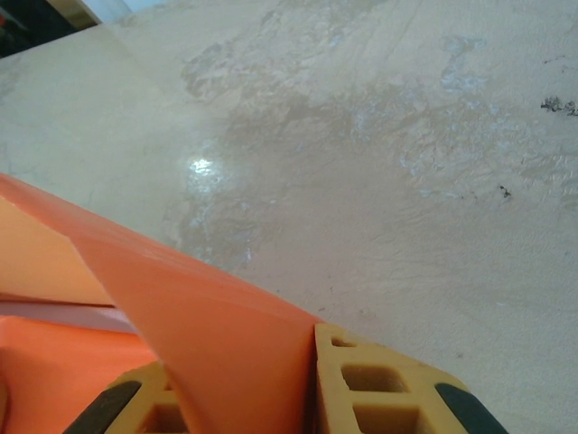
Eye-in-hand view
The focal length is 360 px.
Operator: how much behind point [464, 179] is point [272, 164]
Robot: 0.065 metres
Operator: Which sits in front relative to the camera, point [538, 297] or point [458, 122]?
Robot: Point [538, 297]
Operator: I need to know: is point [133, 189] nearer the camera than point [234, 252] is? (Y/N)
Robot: N
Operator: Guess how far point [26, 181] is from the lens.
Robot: 0.431 metres
